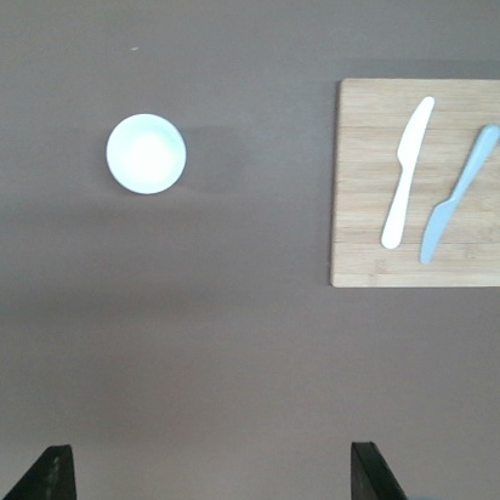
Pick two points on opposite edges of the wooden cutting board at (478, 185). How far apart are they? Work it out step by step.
Physical span ≈ 23.8 cm
Edge pixels: (478, 286), (480, 80)
Span in pixels = sqrt((480 - 478)^2 + (286 - 80)^2) = 206 px
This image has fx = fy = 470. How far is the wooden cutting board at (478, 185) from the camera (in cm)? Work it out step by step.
Distance = focal length * physical span / span in pixels = 470 * 23.8 / 206 = 54.3 cm
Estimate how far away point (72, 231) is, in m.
0.557
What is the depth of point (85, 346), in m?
0.591
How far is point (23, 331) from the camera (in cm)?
58.5
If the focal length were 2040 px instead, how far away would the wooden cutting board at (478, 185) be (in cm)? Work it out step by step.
Distance = focal length * physical span / span in pixels = 2040 * 23.8 / 206 = 235.7 cm
